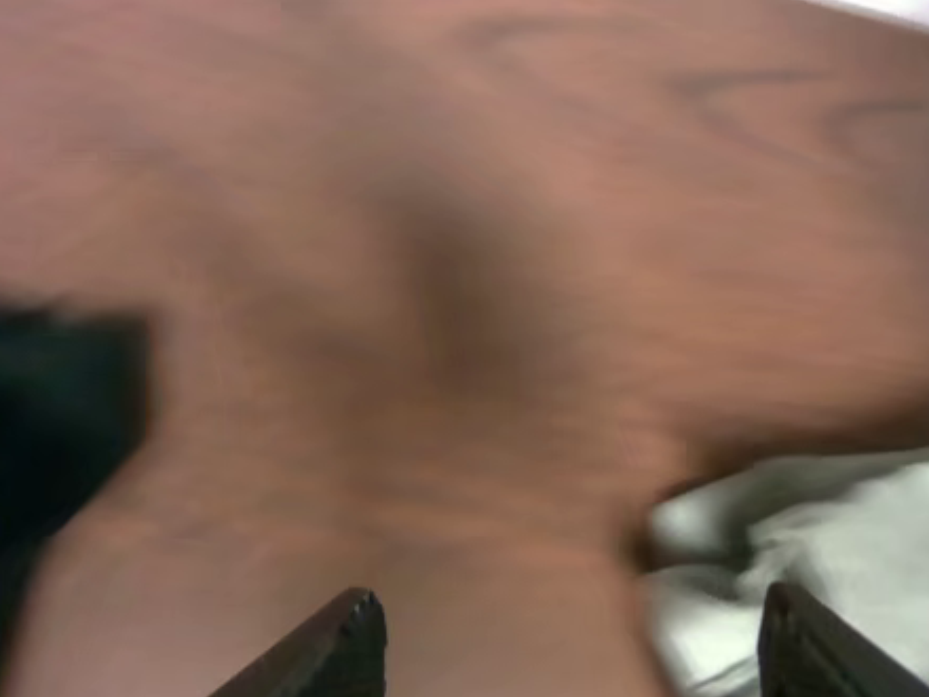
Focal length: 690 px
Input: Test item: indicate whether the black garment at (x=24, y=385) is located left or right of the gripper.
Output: left
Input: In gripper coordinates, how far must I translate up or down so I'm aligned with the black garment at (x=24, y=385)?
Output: down: 2.1cm
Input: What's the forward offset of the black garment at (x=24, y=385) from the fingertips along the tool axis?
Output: 11.2cm
